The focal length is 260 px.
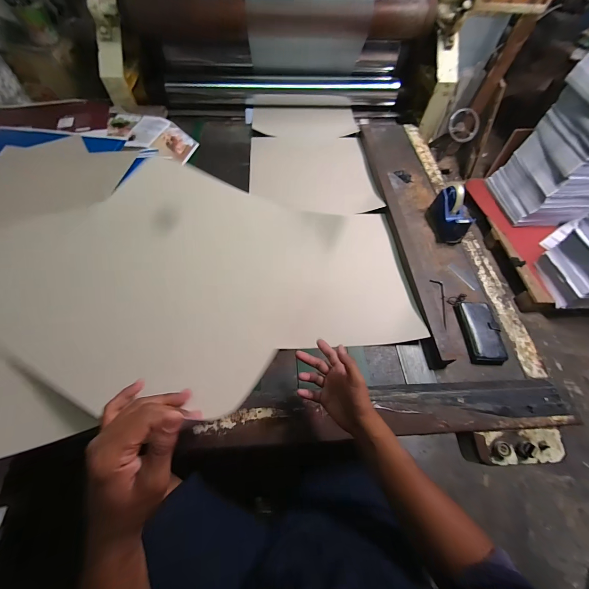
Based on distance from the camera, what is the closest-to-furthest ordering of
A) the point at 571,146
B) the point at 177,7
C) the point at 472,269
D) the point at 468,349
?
the point at 468,349 → the point at 472,269 → the point at 177,7 → the point at 571,146

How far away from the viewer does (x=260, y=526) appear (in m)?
0.52

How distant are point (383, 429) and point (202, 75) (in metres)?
1.46

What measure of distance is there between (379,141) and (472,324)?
0.79m

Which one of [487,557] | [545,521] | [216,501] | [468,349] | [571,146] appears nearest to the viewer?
[487,557]

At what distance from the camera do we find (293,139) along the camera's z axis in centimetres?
111.0

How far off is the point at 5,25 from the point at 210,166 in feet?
3.19

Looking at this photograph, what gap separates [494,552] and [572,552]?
1332 mm

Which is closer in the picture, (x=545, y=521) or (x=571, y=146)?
(x=545, y=521)

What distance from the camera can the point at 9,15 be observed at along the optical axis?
102.7 cm

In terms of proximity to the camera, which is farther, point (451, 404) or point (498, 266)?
point (498, 266)

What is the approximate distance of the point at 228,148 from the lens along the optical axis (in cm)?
102.8

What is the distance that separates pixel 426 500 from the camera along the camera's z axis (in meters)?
0.37

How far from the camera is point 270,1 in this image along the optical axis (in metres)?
0.89

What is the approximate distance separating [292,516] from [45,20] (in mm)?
1847

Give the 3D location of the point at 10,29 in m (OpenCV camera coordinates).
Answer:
(-1.111, -1.037, 1.036)

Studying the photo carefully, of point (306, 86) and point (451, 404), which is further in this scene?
point (306, 86)

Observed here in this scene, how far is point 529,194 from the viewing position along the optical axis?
5.853 feet

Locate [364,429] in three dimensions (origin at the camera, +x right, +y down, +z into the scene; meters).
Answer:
(0.108, 0.209, 0.411)

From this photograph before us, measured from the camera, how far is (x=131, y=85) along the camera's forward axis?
1022mm

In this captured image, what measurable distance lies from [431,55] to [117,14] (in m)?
1.17

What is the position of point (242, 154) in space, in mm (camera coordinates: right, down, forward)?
(-201, -540, 1021)

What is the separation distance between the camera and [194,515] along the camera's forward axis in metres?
0.51
